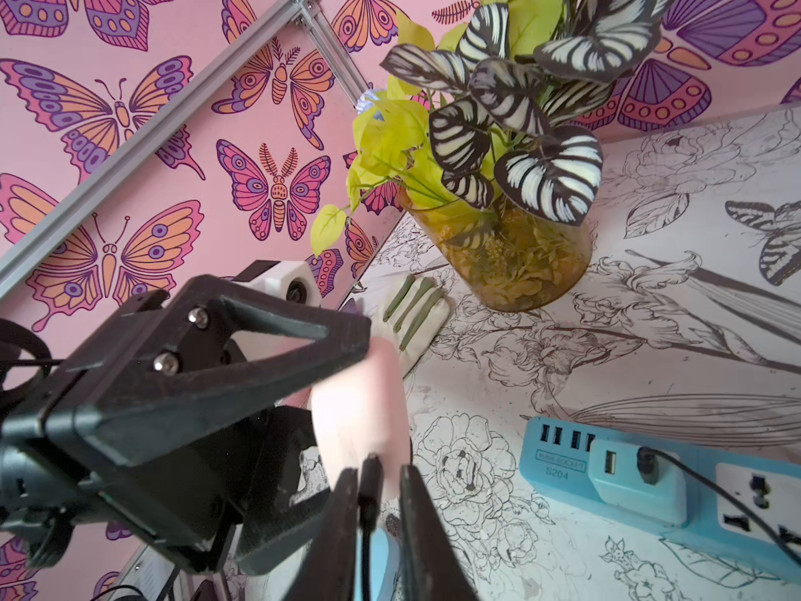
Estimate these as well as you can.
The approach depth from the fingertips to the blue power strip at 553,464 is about 0.11 metres.
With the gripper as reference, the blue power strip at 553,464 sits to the right.
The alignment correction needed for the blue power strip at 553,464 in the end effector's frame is 0.13 metres to the right and 0.13 metres down.
